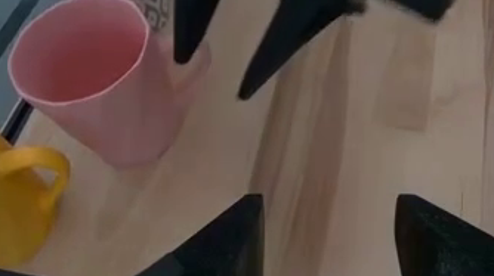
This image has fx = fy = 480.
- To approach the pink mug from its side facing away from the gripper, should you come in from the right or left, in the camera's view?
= left
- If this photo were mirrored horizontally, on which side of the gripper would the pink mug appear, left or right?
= right
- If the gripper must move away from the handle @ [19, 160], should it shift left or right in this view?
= right
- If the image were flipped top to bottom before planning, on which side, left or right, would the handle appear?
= left
